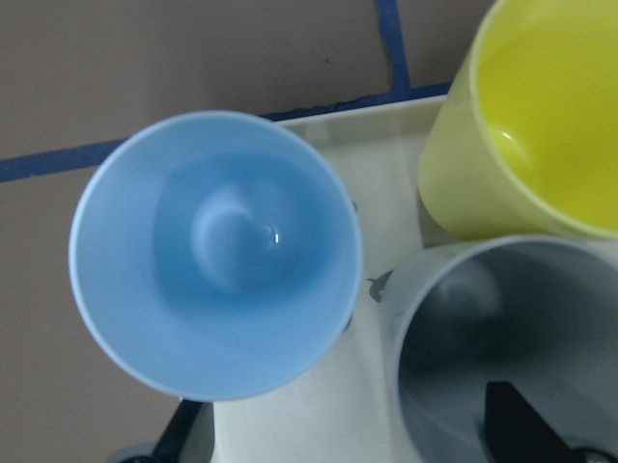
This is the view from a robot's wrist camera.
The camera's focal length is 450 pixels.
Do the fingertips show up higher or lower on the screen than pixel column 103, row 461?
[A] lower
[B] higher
B
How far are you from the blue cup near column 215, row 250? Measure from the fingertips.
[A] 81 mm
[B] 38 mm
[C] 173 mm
A
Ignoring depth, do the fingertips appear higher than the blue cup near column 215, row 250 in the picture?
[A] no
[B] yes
A
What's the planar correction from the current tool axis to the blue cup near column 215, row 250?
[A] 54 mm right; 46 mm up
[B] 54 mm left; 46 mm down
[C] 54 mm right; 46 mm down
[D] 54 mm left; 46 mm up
D
